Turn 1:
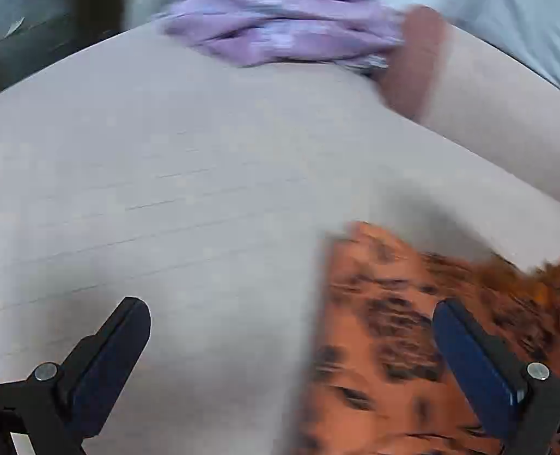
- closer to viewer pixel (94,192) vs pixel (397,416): Pixel (397,416).
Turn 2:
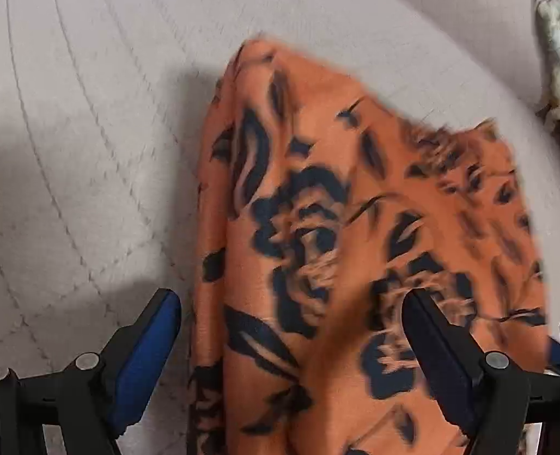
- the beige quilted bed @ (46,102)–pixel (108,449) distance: 17.4 cm.
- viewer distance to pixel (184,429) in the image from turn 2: 12.9 cm.
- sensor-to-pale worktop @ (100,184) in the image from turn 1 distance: 28.6 cm.
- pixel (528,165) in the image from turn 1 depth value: 57.3 cm.
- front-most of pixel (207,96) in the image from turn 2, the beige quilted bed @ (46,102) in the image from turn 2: The beige quilted bed @ (46,102) in the image from turn 2.
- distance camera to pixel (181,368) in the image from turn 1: 19.9 cm.
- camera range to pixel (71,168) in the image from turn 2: 14.3 cm.
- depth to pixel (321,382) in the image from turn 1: 19.4 cm.
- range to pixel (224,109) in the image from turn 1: 42.7 cm.
